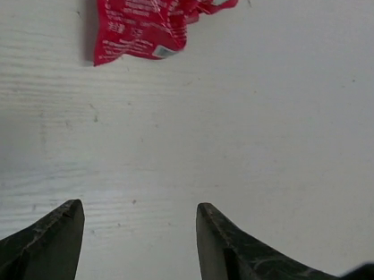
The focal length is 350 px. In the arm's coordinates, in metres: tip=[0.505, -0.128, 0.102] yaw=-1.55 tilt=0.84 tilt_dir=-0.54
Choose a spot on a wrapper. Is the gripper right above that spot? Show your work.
Wrapper: pixel (152, 1)
Where the gripper would land: (77, 176)
Offset right in the image: about 0.035 m
Offset up in the image: about 0.097 m
Image right, in the arm's axes = (cos(yaw), sin(yaw)) = (cos(-1.55), sin(-1.55)) = (0.021, -1.000)
Image up, in the arm's axes = (-sin(yaw), cos(yaw)) = (1.000, 0.021)
Move = offset right * image right + offset up * image up = 0.035 * (0.021, -1.000) + 0.097 * (1.000, 0.021) = (0.098, -0.033) m
Target = tip + move = (0.505, -0.128) + (0.098, -0.033) = (0.603, -0.161) m
Distance to move = sqrt(0.098^2 + (-0.033)^2) = 0.103 m
Lined up (within 0.02 m)? 0.103 >= 0.02, so no
